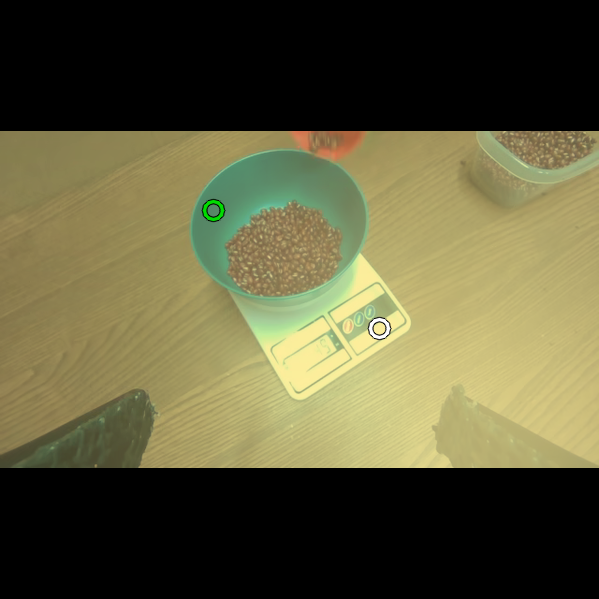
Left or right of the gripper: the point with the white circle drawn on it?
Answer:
Measured against the claw, the point with the white circle drawn on it lies right.
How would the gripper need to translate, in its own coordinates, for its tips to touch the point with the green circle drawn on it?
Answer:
The arm brings its fingertips to the point with the green circle drawn on it by translating the gripper 9.0 cm left, 1.8 cm up and 25.2 cm forward.
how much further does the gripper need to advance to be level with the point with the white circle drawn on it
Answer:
Depth-wise, along the approach, the point with the white circle drawn on it lies in front of the fingers by 20.9 cm.
